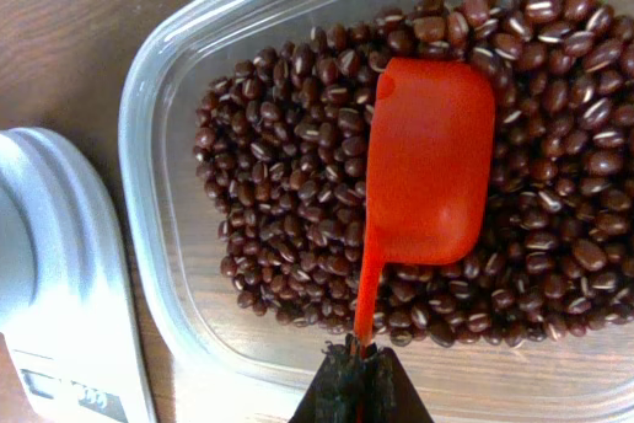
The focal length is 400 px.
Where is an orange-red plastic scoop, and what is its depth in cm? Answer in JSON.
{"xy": [434, 121], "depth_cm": 10.1}
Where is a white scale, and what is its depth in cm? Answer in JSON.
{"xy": [57, 301], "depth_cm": 24.0}
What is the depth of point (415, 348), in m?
0.175
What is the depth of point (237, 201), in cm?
14.3
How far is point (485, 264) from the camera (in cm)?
11.4
